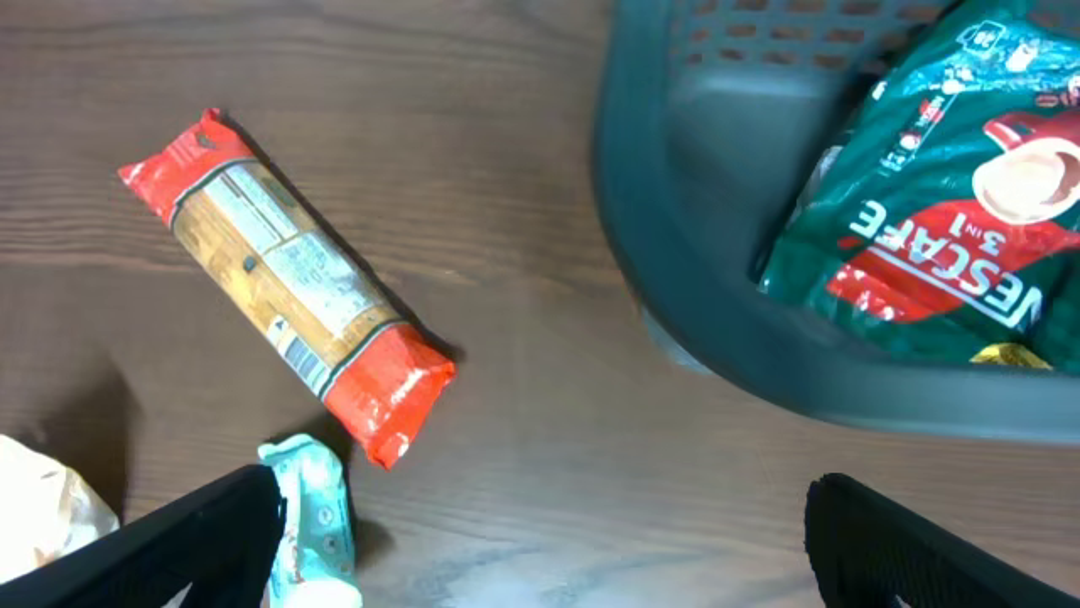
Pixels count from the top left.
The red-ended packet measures 0.079 meters across.
